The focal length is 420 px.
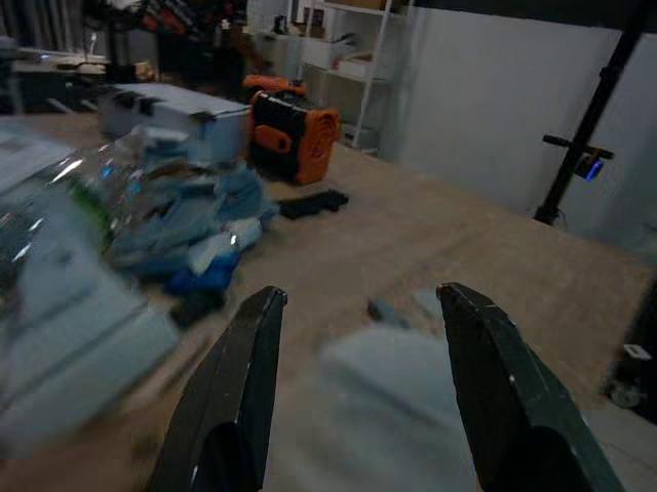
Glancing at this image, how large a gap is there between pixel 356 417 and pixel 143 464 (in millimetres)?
91

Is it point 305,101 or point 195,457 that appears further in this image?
point 305,101

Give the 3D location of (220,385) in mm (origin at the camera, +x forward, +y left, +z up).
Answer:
(72, 20, -24)

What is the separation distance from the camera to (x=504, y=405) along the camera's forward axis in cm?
7.3

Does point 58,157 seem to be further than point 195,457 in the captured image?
Yes

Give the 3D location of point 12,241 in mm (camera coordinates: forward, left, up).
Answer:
(224, 174, 2)

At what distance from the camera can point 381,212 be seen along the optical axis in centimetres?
44.4

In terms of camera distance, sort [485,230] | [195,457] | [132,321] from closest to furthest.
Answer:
[195,457] → [132,321] → [485,230]

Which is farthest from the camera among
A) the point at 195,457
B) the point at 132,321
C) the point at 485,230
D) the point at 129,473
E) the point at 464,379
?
the point at 485,230

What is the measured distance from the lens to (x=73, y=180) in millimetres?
262

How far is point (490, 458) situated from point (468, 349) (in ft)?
0.07

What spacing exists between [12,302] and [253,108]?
1.111 feet

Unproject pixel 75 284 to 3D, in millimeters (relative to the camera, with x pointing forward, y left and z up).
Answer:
(197, 123, -19)

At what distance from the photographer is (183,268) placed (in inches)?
10.93

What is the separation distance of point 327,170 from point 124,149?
236 millimetres

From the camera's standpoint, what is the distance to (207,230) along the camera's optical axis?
0.31m

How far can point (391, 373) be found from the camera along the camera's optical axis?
210 mm

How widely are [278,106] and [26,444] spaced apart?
1.242ft

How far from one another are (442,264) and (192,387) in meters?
0.31

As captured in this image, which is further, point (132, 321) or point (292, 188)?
point (292, 188)

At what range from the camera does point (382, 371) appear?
0.689ft

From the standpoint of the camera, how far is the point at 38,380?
172 millimetres

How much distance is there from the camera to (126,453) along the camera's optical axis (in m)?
0.17
